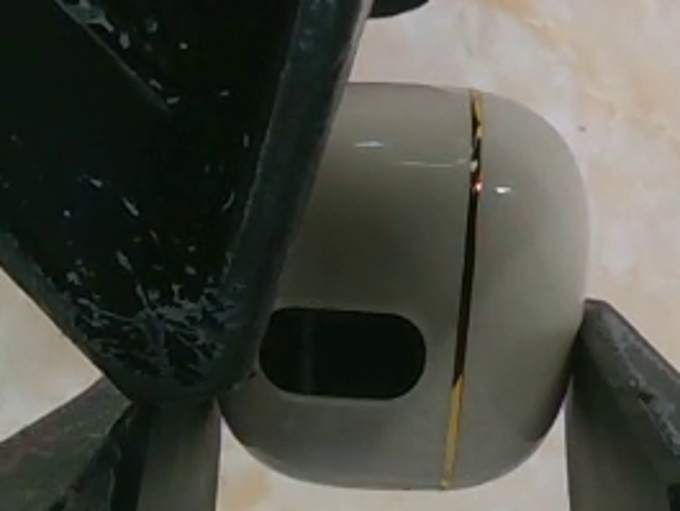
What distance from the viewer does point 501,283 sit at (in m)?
0.120

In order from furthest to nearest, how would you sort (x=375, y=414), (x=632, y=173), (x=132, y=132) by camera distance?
(x=632, y=173)
(x=375, y=414)
(x=132, y=132)

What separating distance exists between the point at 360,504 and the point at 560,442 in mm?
79

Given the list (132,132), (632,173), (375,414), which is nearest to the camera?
(132,132)

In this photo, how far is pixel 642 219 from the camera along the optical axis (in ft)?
1.407

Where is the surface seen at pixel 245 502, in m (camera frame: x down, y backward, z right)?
(0.078, -0.366, -0.029)

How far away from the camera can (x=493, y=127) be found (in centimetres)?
12.2

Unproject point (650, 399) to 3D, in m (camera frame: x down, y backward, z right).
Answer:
(0.014, -0.105, 0.030)

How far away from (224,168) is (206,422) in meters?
0.047

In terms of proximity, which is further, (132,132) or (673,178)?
(673,178)

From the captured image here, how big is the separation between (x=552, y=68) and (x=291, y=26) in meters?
0.368

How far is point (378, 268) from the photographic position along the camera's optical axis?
11.9 cm

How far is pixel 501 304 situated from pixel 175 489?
4.0cm

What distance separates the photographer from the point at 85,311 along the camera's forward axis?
0.095 m

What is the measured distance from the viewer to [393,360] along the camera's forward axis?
0.413 feet

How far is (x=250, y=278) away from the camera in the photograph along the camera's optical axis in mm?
89

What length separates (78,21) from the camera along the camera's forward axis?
75mm

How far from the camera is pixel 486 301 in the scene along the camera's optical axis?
121 mm

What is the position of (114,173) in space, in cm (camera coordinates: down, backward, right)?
(-0.6, -8.3, -1.6)

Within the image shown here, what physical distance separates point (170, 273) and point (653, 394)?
4.9 centimetres
